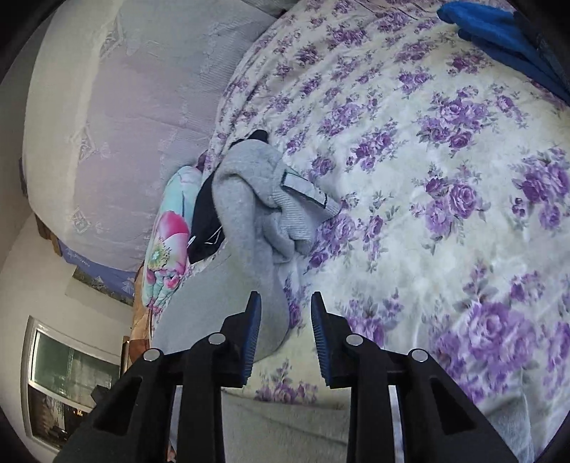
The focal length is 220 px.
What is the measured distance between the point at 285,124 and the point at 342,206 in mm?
286

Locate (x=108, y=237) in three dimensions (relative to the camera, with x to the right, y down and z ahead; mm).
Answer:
(-975, -29, 903)

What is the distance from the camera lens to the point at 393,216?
0.491 ft

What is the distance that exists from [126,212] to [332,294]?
1.051m

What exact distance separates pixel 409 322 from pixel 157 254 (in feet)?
1.955

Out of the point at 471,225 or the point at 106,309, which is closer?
the point at 471,225

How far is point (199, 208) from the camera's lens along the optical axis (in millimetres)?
476

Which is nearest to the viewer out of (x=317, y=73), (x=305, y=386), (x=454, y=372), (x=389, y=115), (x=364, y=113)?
(x=454, y=372)

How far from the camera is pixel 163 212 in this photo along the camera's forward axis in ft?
2.025

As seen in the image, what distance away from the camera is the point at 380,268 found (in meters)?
0.145

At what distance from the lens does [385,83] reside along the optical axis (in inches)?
7.84

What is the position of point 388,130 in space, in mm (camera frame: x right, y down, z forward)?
(100, -111, 178)

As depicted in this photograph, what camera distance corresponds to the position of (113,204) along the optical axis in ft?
2.540

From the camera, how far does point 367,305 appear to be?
0.142 meters

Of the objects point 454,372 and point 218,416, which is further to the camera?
point 454,372

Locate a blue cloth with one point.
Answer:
(499, 38)

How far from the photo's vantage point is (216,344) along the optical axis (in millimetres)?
72

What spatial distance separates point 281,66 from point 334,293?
49.9 cm
